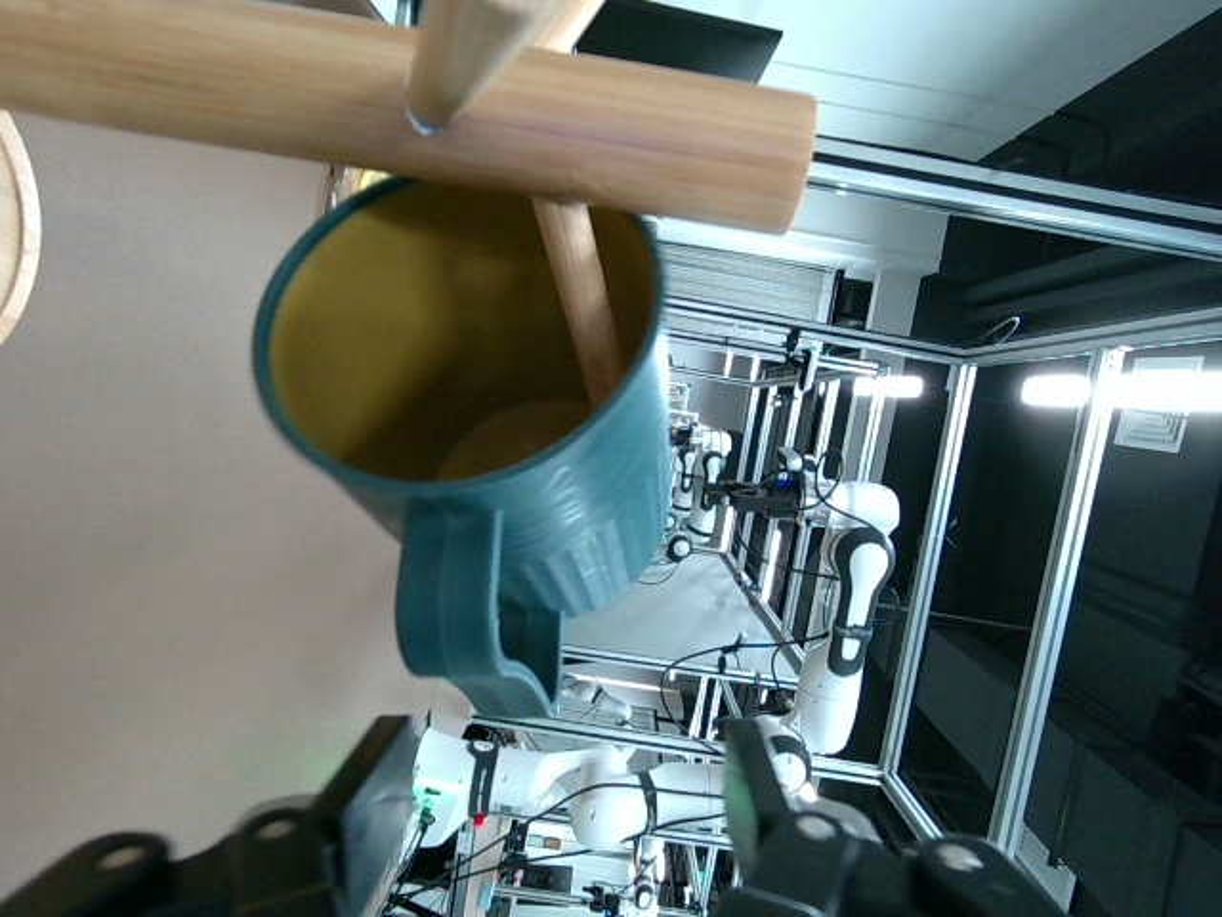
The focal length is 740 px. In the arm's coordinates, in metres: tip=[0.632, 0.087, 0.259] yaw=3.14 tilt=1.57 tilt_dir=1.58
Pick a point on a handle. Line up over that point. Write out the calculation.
Handle: at (485, 644)
Spot straight below the gripper: (485, 734)
Gap right in the picture ≈ 0.033 m
Gap up in the picture ≈ 0.035 m
Picture right, in the arm's axes = (cos(yaw), sin(yaw)) = (cos(3.14), sin(3.14)) = (-1.000, 0.002)
Picture up, in the arm's axes = (-sin(yaw), cos(yaw)) = (-0.002, -1.000)
Move = gap right × picture right + gap up × picture up = 0.033 × (-1.000, 0.002) + 0.035 × (-0.002, -1.000) = (-0.033, -0.035) m
Target = tip + move = (0.632, 0.087) + (-0.033, -0.035) = (0.599, 0.052) m
Distance to move = √((-0.033)² + (-0.035)²) = 0.048 m
Lined up to begin with (within 0.02 m)? 0.048 ≥ 0.02, so no
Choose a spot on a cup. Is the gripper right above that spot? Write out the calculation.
Cup: at (417, 371)
Spot straight below the gripper: (485, 734)
Gap right in the picture ≈ 0.078 m, after correcting for the viewing angle (in raw pixels, the point is left of the landing spot)
Gap up in the picture ≈ -0.017 m, after correcting for the viewing angle (in raw pixels, the point is above the landing spot)
Picture right, in the arm's axes = (cos(yaw), sin(yaw)) = (cos(3.14), sin(3.14)) = (-1.000, 0.002)
Picture up, in the arm's axes = (-sin(yaw), cos(yaw)) = (-0.002, -1.000)
Move = gap right × picture right + gap up × picture up = 0.078 × (-1.000, 0.002) + (-0.017) × (-0.002, -1.000) = (-0.078, 0.017) m
Target = tip + move = (0.632, 0.087) + (-0.078, 0.017) = (0.554, 0.104) m
Distance to move = √((-0.078)² + 0.017²) = 0.080 m
Lined up (within 0.02 m)? 0.080 ≥ 0.02, so no
